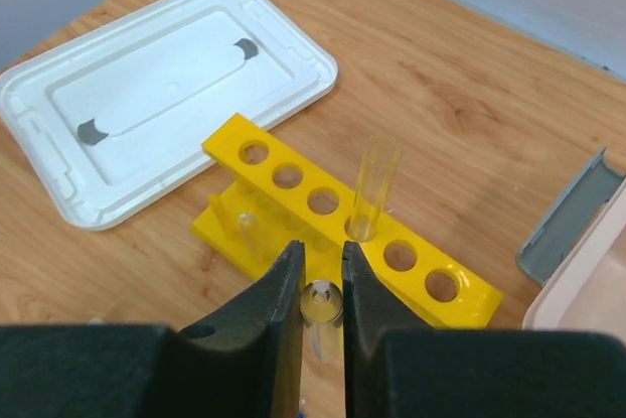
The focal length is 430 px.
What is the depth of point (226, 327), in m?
0.076
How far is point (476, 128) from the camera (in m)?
0.445
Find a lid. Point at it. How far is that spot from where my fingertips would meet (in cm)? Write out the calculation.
Where the fingertips would meet: pixel (325, 253), depth ≈ 14.9 cm
Lid: pixel (111, 106), depth ≈ 43.2 cm
Ahead = object depth - fingertip depth = 43.2 - 14.9 = 28.3 cm
Right of the fingertips ≈ -22.7 cm
Down from the fingertips ≈ -11.0 cm
Total distance = √(ahead² + right² + down²) = √(28.3² + (-22.7)² + (-11.0)²) = 37.9 cm
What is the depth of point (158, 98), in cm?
44.0
